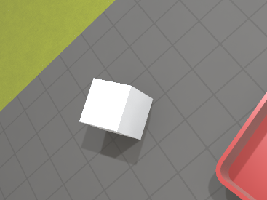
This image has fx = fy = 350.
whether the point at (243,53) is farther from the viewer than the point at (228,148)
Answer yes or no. Yes.
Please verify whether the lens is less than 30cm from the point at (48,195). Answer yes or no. No.
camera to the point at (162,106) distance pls 42.3cm.
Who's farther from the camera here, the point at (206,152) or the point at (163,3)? The point at (163,3).
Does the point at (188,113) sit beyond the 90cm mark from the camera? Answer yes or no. No.
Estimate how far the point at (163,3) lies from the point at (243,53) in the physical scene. 13.6cm.
